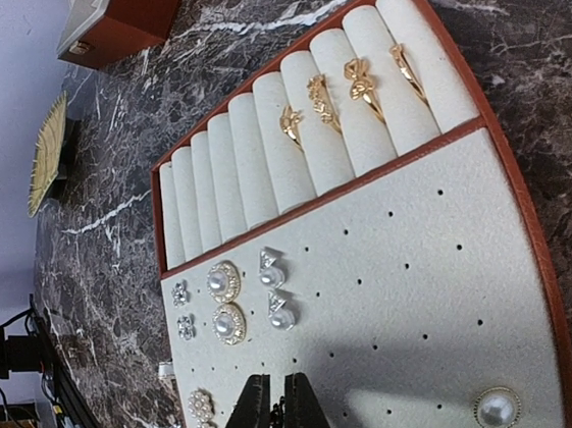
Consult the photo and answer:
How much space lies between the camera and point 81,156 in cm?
37.4

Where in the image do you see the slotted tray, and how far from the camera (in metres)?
(449, 271), 0.076 metres

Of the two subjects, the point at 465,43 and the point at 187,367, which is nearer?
the point at 465,43

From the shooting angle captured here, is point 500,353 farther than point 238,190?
No

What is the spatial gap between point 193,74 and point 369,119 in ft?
0.500

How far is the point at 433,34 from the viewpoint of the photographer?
0.085m

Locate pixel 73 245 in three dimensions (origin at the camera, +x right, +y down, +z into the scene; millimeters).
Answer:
(-247, 37, 356)

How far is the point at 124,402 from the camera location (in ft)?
0.772

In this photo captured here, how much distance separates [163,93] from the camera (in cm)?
23.5

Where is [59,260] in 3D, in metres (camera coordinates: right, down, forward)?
(-0.309, 0.064, 0.406)

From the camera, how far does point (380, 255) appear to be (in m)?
0.089

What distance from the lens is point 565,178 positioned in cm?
7.6

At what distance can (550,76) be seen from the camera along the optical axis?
7.9 centimetres

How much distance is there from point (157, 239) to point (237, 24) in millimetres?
131

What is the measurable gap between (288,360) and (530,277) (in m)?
0.075

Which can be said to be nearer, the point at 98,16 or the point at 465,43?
the point at 465,43

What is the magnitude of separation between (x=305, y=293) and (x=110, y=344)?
237mm

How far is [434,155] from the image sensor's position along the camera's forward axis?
0.082 metres
